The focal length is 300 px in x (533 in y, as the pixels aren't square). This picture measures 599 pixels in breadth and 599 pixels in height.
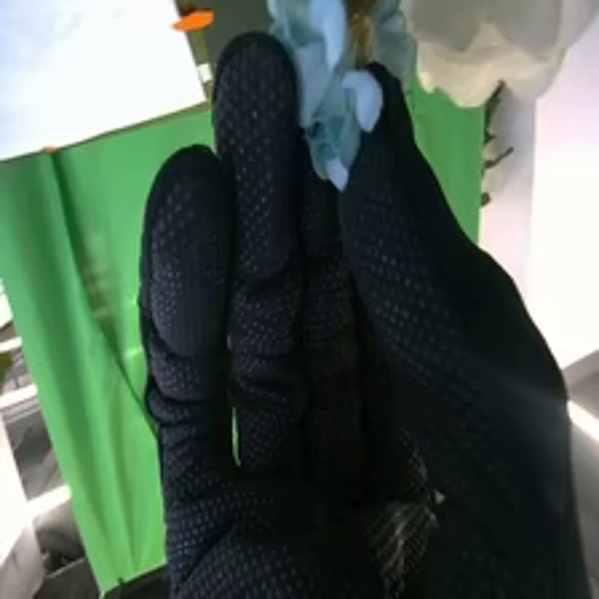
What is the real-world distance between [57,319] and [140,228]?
0.334 m

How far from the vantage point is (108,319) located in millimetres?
1127

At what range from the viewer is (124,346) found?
1.160m

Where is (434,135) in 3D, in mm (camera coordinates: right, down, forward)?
(572, -395, 1302)

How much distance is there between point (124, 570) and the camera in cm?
132.1

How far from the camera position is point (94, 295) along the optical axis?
1.100 m

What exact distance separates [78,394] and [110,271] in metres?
0.295

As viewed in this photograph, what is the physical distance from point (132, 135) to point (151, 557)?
1028 millimetres

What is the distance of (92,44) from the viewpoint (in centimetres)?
15.0

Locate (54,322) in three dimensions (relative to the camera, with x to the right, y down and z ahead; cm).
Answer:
(-88.3, 5.0, 106.8)

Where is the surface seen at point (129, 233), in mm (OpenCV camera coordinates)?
(-637, -131, 1107)

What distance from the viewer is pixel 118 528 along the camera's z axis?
1.273 meters

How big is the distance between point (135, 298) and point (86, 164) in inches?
11.93

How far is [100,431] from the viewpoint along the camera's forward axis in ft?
3.862

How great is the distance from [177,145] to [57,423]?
0.738 m

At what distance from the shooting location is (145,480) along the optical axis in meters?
1.274

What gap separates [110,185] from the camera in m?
1.065
